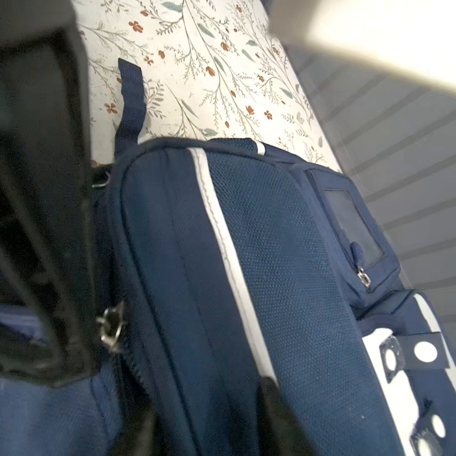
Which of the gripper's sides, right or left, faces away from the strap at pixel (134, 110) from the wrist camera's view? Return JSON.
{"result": "right"}
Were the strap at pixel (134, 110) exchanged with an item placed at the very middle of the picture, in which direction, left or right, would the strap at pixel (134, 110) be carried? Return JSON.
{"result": "right"}
